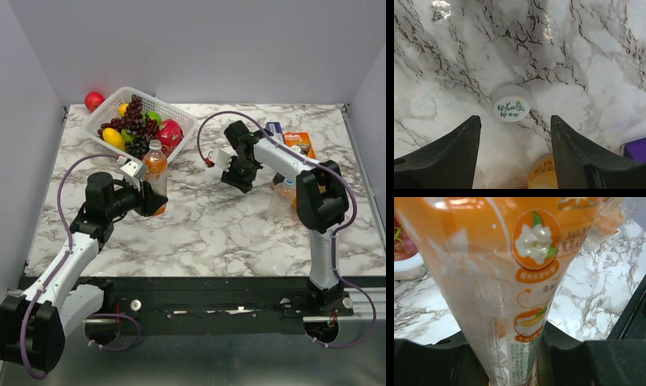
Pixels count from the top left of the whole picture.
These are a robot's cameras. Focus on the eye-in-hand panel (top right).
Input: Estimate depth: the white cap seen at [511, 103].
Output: It's about 16 cm away.
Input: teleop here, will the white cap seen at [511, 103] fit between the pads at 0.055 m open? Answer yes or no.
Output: yes
